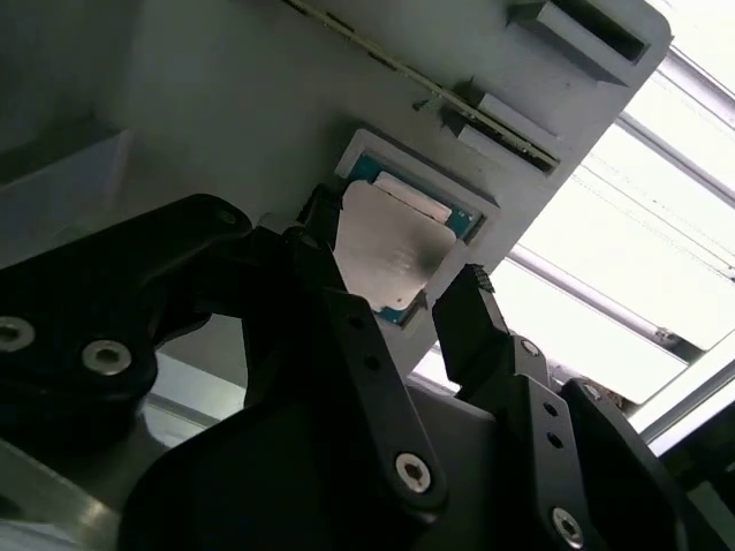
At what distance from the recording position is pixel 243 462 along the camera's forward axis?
63 millimetres

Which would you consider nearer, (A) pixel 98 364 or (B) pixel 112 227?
(A) pixel 98 364

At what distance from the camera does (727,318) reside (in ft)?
0.642

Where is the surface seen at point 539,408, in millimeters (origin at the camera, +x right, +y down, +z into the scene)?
(35, 27, 93)

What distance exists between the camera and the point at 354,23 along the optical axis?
0.138 meters

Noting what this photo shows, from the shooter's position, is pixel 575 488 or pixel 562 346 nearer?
pixel 575 488

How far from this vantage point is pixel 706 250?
18.1 cm

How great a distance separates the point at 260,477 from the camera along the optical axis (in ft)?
0.204

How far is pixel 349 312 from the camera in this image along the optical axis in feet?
0.296

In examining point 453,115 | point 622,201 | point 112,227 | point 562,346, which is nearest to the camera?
point 112,227

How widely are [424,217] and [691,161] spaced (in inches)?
4.00

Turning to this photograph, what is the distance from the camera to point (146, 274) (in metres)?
0.080

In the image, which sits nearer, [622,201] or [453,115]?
[453,115]

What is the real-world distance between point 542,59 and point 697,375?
166 millimetres

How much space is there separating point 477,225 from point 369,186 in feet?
0.134

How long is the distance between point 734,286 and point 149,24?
0.788 feet

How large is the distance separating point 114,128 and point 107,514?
137 millimetres

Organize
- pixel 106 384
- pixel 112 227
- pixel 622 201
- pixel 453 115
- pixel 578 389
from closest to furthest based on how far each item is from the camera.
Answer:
pixel 106 384
pixel 112 227
pixel 578 389
pixel 453 115
pixel 622 201

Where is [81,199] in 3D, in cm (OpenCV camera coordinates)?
(-9.2, -2.4, 14.4)

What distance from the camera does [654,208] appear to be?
0.172 metres

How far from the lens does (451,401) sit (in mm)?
93

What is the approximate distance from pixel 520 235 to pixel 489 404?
8.3cm

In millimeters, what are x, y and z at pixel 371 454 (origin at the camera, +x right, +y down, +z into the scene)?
(1, 25, 63)
